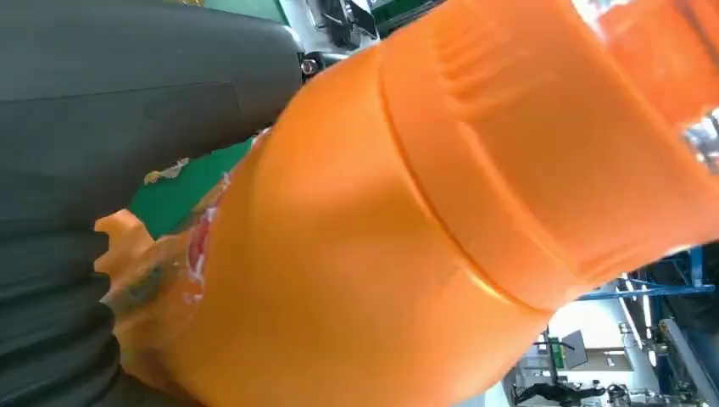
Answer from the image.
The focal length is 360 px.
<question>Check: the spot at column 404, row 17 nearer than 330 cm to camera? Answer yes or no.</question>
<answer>yes</answer>
